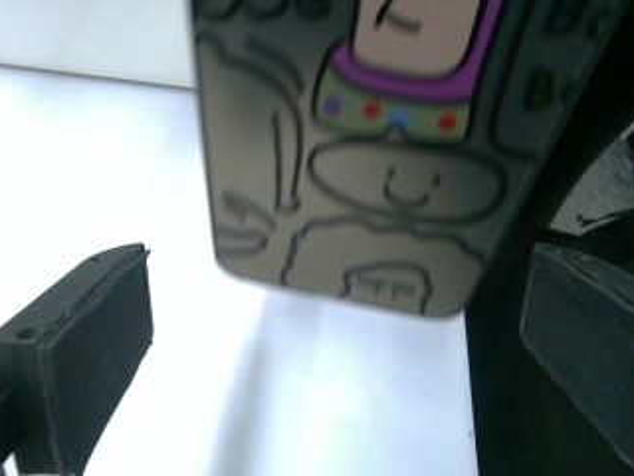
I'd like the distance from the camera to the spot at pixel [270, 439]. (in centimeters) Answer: 16.4 cm
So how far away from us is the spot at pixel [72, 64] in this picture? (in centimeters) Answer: 25.2 cm
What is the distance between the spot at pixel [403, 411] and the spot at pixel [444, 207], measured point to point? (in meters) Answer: 0.101 m
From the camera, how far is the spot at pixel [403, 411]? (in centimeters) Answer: 17.6 cm
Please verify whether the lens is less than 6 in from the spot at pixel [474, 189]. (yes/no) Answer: yes
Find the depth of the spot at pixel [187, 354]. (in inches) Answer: 7.0 in
